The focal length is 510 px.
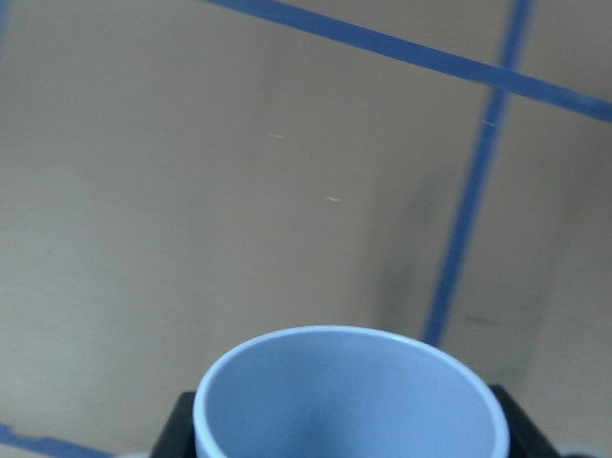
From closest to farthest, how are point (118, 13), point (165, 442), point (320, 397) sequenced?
point (165, 442) → point (320, 397) → point (118, 13)

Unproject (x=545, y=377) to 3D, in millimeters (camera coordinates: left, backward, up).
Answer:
(-122, -261, -76)

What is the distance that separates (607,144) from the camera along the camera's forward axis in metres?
0.255

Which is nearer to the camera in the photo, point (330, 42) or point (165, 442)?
point (165, 442)

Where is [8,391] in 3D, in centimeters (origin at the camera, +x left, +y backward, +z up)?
(14.7, -24.9, -8.0)

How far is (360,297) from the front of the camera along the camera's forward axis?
0.254m

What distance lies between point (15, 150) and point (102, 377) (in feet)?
0.388

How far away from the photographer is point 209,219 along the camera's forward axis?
0.814ft

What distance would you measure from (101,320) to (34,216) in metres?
0.060

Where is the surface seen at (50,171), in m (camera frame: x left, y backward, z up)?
(0.123, -0.243, 0.028)

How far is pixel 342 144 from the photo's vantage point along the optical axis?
24.9cm

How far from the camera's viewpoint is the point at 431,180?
252mm

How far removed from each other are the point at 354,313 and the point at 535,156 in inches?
4.70

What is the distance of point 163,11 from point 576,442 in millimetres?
299

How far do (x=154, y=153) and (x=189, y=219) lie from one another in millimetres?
36

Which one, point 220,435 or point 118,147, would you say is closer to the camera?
point 220,435

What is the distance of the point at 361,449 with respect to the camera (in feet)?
0.522

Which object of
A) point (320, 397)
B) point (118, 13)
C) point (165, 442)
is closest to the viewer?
point (165, 442)

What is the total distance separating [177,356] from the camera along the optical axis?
0.825 ft

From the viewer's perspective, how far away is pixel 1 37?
0.782 feet

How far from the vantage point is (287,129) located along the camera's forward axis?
0.811ft

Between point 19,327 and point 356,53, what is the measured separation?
0.212m

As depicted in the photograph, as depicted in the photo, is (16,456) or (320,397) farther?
(16,456)
